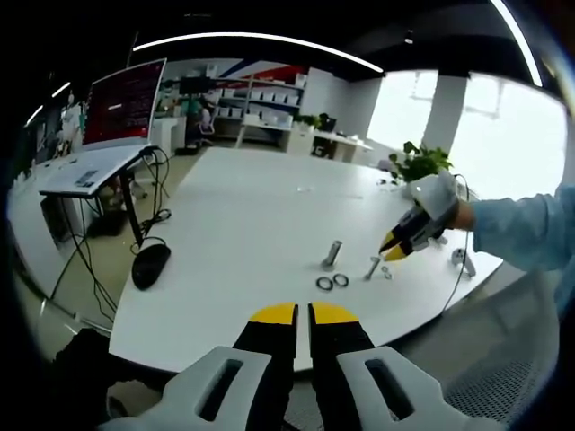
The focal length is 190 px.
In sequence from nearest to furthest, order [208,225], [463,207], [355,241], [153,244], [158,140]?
[463,207] < [153,244] < [208,225] < [355,241] < [158,140]

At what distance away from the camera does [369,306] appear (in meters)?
0.323

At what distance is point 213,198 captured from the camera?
1.768 feet

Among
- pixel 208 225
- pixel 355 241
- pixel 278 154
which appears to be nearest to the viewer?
pixel 208 225

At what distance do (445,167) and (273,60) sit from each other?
19.054 ft

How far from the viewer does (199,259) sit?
33.4 cm

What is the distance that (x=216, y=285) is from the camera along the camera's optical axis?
0.297 m

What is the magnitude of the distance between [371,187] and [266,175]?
561 millimetres

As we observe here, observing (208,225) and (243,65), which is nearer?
(208,225)

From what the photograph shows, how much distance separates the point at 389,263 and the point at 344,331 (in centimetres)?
43.1

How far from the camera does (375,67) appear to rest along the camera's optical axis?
3.321 m

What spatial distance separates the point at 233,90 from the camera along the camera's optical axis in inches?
168.69

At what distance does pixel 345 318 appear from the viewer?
3.41 inches

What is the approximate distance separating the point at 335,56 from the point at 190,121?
4.012 m

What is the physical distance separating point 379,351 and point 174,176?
308.6 cm

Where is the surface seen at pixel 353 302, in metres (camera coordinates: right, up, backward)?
(0.102, -0.160, -0.328)

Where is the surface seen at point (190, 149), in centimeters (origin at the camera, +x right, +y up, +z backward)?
(-226.0, 142.1, -328.7)

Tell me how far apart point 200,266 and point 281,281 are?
6.30 inches

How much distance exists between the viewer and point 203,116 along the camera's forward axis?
3.522 metres

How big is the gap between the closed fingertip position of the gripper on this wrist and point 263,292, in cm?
21.4

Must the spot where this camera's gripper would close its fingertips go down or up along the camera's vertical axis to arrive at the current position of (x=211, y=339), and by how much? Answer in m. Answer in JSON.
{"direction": "down", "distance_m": 0.126}

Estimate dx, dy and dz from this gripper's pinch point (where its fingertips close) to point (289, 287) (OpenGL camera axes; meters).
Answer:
(-0.016, -0.077, -0.208)

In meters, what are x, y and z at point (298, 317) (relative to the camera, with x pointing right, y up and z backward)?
(-0.002, -0.160, -0.278)

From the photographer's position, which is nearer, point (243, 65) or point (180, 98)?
point (180, 98)

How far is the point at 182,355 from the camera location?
17.5cm

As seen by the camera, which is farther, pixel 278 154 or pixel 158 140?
pixel 158 140

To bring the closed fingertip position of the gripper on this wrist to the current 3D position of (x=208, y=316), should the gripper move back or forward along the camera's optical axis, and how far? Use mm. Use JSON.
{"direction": "forward", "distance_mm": 119}
